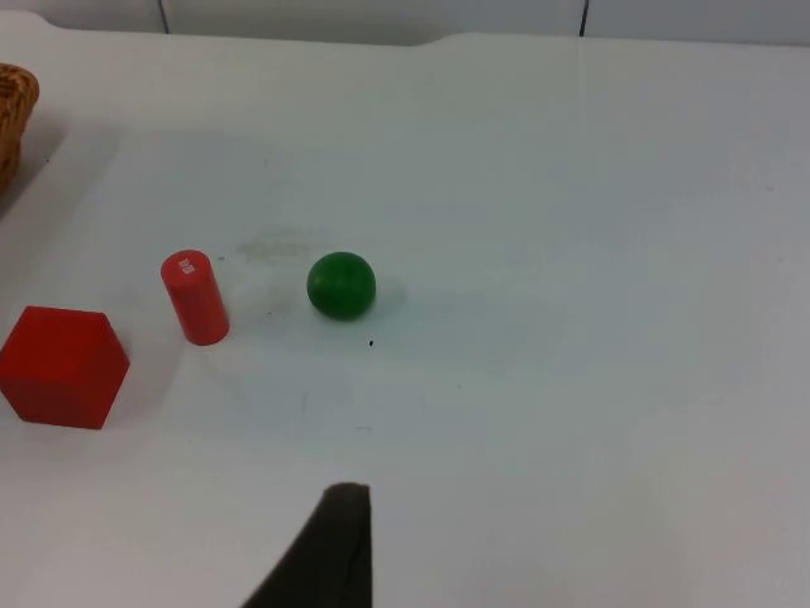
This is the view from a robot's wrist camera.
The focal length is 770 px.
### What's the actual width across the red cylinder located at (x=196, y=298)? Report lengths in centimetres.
2.8 centimetres

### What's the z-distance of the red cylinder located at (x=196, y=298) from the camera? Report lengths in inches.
18.2 inches

